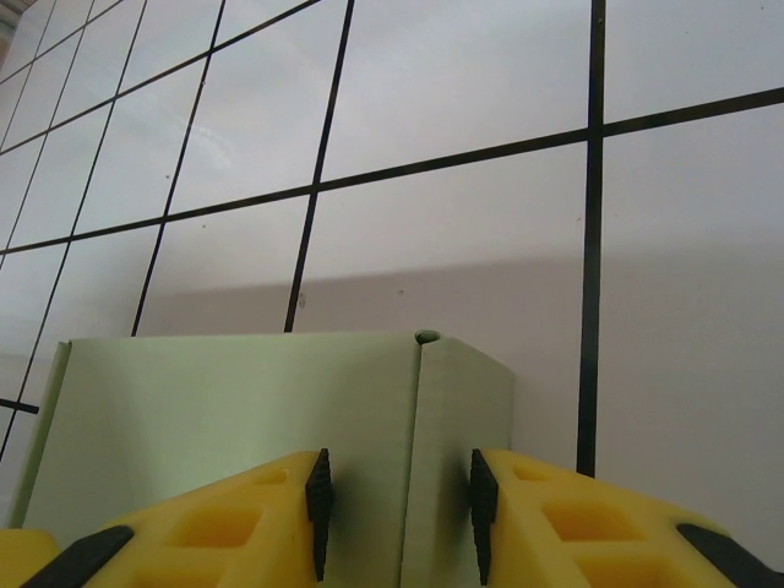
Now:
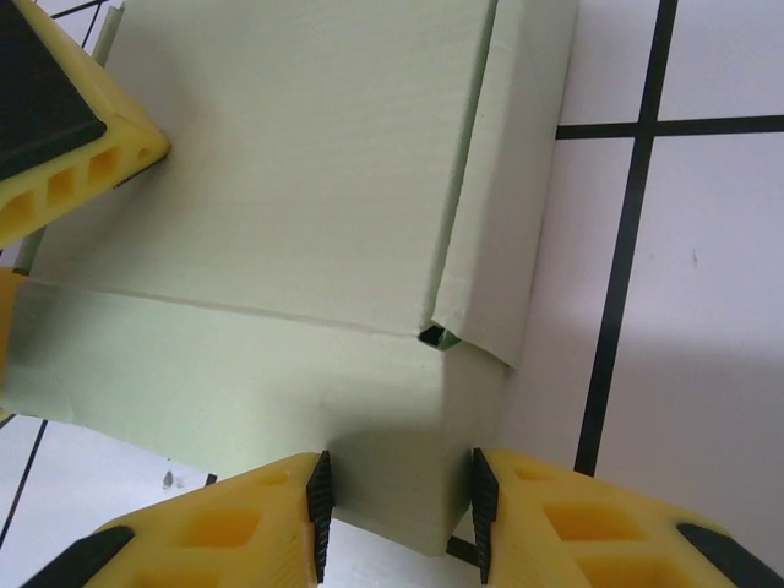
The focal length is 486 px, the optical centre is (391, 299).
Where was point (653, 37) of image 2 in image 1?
[578, 422]
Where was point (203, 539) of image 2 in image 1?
on the gripper
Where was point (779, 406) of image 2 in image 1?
out of view
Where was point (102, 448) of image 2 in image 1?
out of view
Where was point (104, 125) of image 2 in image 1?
moved
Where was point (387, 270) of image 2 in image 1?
out of view
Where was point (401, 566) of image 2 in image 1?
out of view
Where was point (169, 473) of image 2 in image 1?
out of view
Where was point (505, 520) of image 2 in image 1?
on the gripper
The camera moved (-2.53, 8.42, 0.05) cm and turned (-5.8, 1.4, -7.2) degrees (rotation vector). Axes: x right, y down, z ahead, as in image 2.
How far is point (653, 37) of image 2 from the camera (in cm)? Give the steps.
Match in image 1: (578, 422)
Lens distortion: small
Corrected for the turn = (578, 422) rotated by (5.8, -1.4, 7.2) degrees = (547, 391)
Shift in y = 391 − 37 = 354 px
Pixels from centre = 391 − 299 = 92 px
Depth = (focal length × move down − pixels from centre × move ahead) / shift = (486 × 8.42 − 92 × 0.05) / 354 = (4092.12 − 4.6) / 354 = 4087.52 / 354 = 11.5 cm
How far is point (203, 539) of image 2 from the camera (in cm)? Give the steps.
Match in image 1: it moves with the camera, so can't triangulate
Depth by eye ≈ 7.0 cm
